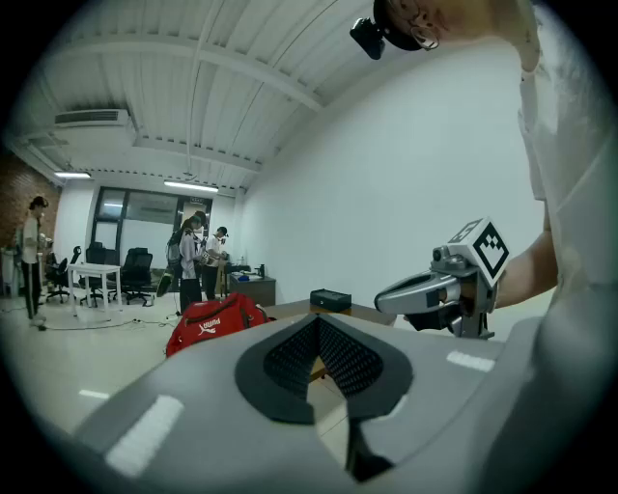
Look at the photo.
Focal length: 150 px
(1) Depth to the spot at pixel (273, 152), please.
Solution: 2.188 metres
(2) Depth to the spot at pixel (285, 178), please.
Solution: 1.824 metres
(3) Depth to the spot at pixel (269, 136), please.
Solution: 1.923 metres
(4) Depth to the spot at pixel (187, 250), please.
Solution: 1.478 metres
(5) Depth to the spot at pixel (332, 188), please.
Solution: 1.189 metres
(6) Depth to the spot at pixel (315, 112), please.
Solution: 1.441 metres
